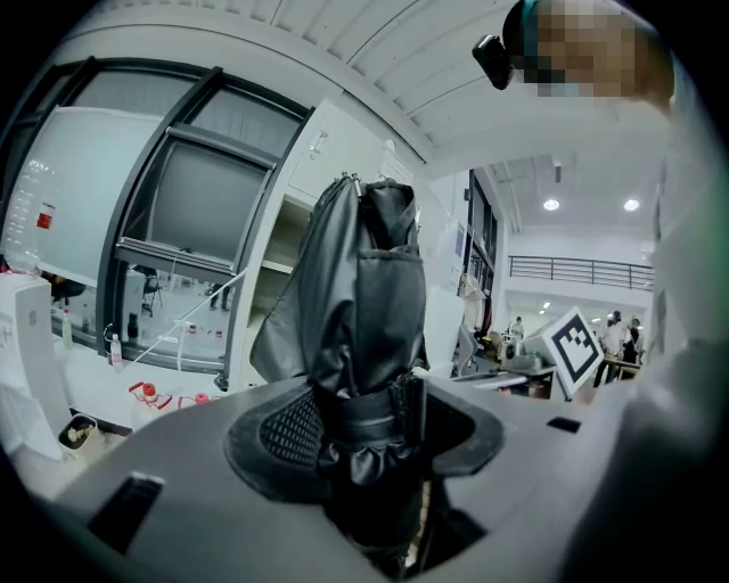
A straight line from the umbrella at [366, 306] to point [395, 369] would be 3 centimeters long.
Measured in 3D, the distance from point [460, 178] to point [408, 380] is 327 centimeters.
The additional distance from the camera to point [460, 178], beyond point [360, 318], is 220 centimeters.
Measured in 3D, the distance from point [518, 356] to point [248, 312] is 58 centimeters.
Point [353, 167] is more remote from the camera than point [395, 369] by 53 centimeters.
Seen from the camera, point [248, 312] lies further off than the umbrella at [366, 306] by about 36 centimeters.
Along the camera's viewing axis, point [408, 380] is 7 centimeters out.
